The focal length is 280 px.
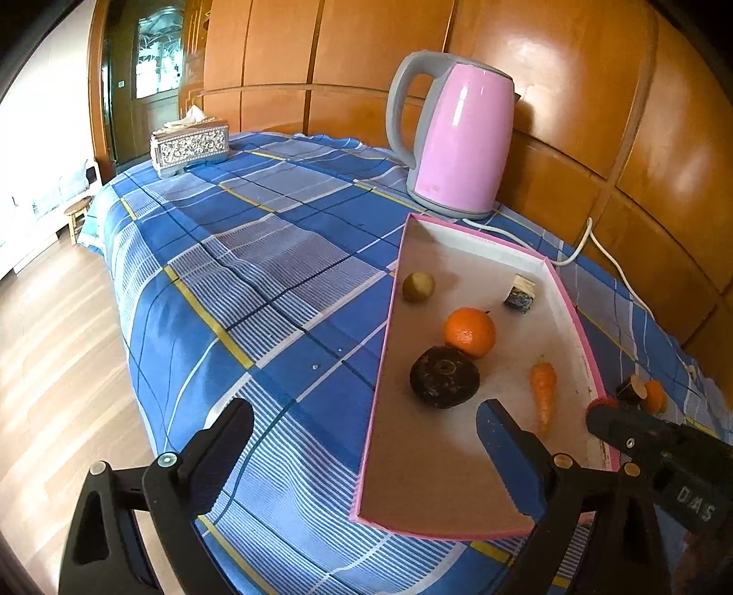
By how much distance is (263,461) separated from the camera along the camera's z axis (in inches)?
5.76

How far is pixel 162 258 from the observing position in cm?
24.1

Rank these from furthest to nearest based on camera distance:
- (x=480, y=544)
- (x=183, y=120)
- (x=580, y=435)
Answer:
1. (x=183, y=120)
2. (x=580, y=435)
3. (x=480, y=544)

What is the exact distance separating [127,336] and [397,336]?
0.947 ft

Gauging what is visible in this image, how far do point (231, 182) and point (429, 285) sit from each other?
0.380 metres

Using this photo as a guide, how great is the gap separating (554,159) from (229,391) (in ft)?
1.937

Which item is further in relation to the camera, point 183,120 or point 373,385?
point 183,120

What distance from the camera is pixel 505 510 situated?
0.126 metres

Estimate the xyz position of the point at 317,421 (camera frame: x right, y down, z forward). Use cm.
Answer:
(-2.7, 6.0, 15.6)

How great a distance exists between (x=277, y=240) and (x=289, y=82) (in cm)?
69.5

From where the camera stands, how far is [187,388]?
172 mm

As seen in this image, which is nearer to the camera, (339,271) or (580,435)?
(580,435)

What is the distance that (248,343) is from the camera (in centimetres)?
18.6

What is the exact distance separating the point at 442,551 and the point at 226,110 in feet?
4.330

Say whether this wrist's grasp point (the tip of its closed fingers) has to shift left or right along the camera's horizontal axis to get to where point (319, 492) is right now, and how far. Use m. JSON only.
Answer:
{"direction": "left", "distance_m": 0.025}

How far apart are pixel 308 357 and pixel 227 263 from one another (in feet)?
0.442

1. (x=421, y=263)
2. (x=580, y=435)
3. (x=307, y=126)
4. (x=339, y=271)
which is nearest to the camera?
(x=580, y=435)

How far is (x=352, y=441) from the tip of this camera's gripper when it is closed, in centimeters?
4.3

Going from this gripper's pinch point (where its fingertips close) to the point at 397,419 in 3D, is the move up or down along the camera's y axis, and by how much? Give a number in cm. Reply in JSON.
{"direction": "down", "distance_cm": 2.6}

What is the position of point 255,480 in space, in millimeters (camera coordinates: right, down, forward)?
(-65, 97, 141)

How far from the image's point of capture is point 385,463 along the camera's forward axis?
143 mm

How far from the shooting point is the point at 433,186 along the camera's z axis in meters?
0.360

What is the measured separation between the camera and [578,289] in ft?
1.054

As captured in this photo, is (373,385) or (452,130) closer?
(373,385)

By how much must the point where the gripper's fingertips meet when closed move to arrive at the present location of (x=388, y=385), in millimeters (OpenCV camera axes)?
(16, 8, 48)

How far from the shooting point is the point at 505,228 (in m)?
0.389

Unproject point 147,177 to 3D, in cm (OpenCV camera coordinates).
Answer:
(-46.5, -30.5, 41.3)
